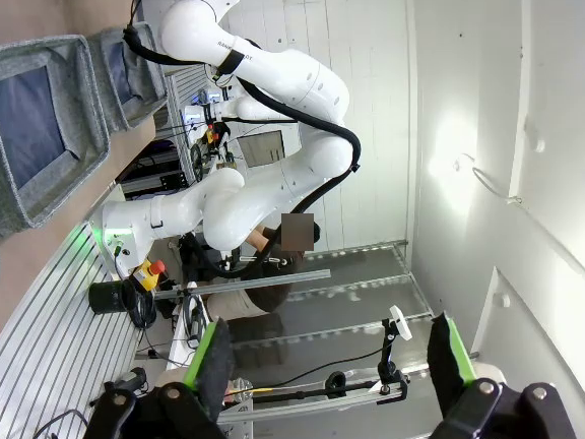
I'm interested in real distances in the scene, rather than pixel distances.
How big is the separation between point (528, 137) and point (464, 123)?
90.0 centimetres

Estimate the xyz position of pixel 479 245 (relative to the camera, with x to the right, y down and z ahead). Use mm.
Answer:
(1555, 208, 2788)

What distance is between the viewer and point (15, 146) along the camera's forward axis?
41.0 cm

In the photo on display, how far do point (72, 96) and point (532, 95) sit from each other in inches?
93.45

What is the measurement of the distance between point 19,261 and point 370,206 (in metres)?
4.138

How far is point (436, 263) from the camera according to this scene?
3683 millimetres

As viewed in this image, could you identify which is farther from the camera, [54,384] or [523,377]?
[523,377]

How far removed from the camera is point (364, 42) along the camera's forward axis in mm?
3587

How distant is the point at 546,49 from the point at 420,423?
2.863 m

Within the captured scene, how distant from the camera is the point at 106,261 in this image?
2.978ft

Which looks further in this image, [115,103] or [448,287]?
[448,287]

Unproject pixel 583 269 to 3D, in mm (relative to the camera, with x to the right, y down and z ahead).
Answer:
(1580, 262, 1546)

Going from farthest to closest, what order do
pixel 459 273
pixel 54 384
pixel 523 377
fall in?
pixel 459 273 > pixel 523 377 > pixel 54 384

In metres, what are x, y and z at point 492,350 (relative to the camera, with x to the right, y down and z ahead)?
(1.667, 1.089, 2.636)

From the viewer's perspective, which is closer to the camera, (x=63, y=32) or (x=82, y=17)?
(x=63, y=32)

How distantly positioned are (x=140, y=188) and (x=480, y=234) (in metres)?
2.563

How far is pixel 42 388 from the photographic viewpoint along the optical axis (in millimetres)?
532

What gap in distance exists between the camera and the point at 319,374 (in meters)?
3.055

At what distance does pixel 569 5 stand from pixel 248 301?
3.016 m

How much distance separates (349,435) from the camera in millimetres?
2523

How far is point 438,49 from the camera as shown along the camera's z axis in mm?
3094

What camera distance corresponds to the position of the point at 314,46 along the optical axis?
3.602 m

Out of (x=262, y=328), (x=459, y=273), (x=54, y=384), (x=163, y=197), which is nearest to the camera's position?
(x=54, y=384)
